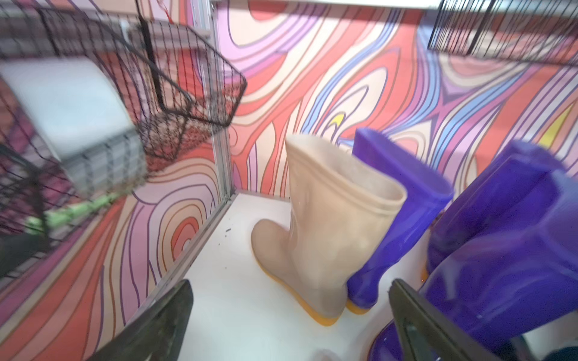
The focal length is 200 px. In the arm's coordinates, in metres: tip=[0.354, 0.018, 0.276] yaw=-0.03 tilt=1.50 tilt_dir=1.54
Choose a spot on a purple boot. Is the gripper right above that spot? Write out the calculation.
Purple boot: at (430, 191)
Spot straight below the gripper: below the picture
Gap right in the picture ≈ 0.133 m
Gap up in the picture ≈ 0.102 m
Picture right, in the arm's axes = (cos(yaw), sin(yaw)) = (cos(-0.03), sin(-0.03)) = (1.000, -0.030)
Picture up, in the arm's axes = (-sin(yaw), cos(yaw)) = (0.030, 1.000)
Move = gap right × picture right + gap up × picture up = 0.133 × (1.000, -0.030) + 0.102 × (0.030, 1.000) = (0.136, 0.098) m
Target = tip + move = (0.354, 0.018) + (0.136, 0.098) = (0.490, 0.116) m
Length of the move = √(0.136² + 0.098²) = 0.168 m
Lined up (within 0.02 m)? 0.168 ≥ 0.02, so no
